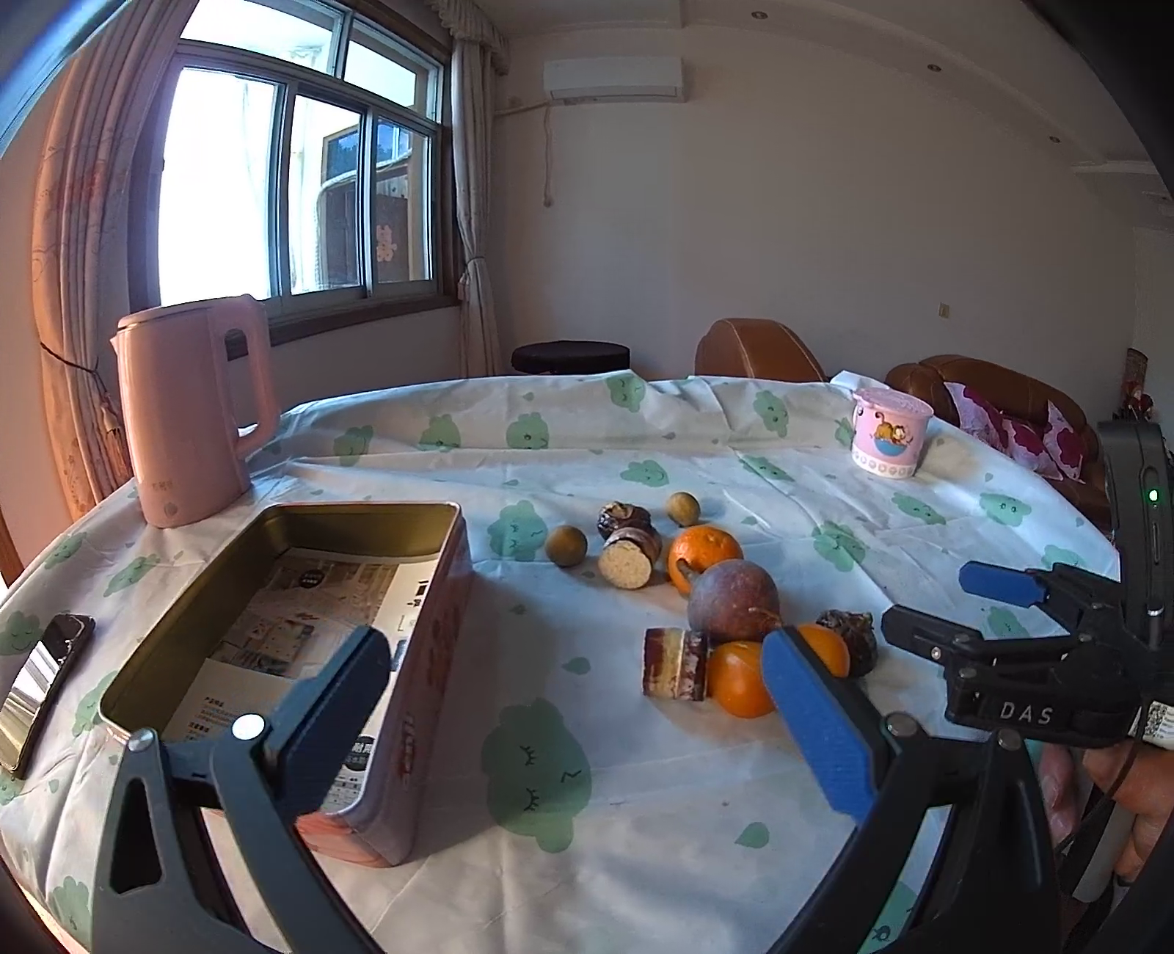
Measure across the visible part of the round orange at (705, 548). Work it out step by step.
Physical size ~ 4.3 cm
Edge pixels: (668, 574), (728, 533)
Apparent size = sqrt((728 - 668)**2 + (574 - 533)**2) = 73 px
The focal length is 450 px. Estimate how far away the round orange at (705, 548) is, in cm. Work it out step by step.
Distance from the camera = focal length * physical size / apparent size = 450 * 4.3 / 73 = 26.5 cm
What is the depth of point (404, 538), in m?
0.277
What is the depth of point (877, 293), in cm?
197.9
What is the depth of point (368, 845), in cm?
10.0
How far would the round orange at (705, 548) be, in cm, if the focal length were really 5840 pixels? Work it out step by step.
Distance from the camera = focal length * physical size / apparent size = 5840 * 4.3 / 73 = 344.0 cm
